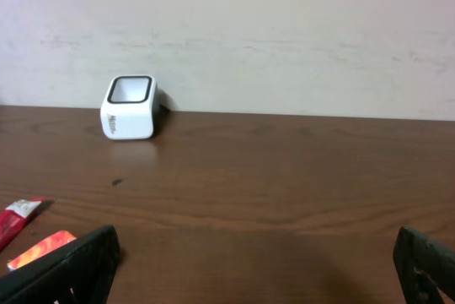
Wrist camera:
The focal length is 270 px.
Is the orange packet on the gripper's right or left side?
left
Along the gripper's forward direction, how far do the fingertips have left to the orange packet, in metres? Roughly is fine. Number only.
0.13
